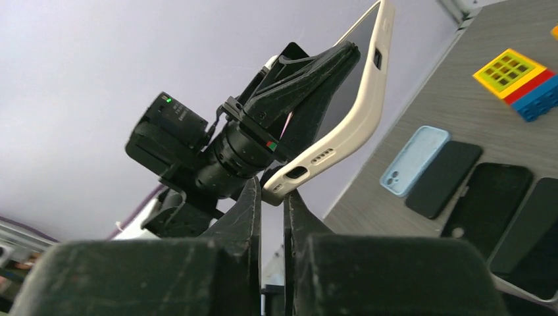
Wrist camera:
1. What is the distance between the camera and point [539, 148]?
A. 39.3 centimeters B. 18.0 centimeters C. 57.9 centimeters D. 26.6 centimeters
A
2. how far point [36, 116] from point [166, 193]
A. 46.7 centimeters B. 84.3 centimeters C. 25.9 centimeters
A
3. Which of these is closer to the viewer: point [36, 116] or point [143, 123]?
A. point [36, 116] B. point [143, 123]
B
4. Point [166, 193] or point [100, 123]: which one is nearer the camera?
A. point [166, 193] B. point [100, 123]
A
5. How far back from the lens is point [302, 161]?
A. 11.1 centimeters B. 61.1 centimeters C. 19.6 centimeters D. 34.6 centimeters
A
